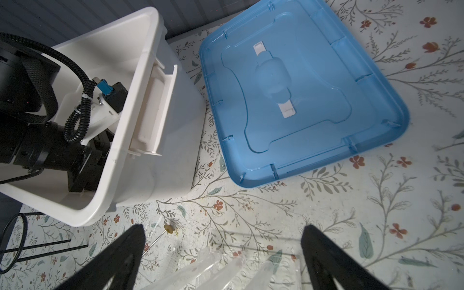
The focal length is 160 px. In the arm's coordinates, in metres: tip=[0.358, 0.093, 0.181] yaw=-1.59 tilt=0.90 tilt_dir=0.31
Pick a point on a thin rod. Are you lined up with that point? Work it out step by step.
Thin rod: at (155, 243)
Spot straight below the gripper: (265, 218)
Offset right in the picture ≈ -0.203 m
Offset up in the picture ≈ -0.042 m
Picture right, in the arm's axes = (cos(yaw), sin(yaw)) = (cos(-1.59), sin(-1.59)) = (-0.019, -1.000)
Picture up, in the arm's axes = (-sin(yaw), cos(yaw)) = (1.000, -0.019)
Move = offset right · picture right + offset up · picture up = -0.203 · (-0.019, -1.000) + (-0.042) · (1.000, -0.019) = (-0.038, 0.204) m
Goal = tip + move = (0.358, 0.093) + (-0.038, 0.204) = (0.320, 0.297) m
Distance to move = √((-0.038)² + 0.204²) = 0.208 m
Lined up (within 0.02 m)? 0.208 ≥ 0.02, so no
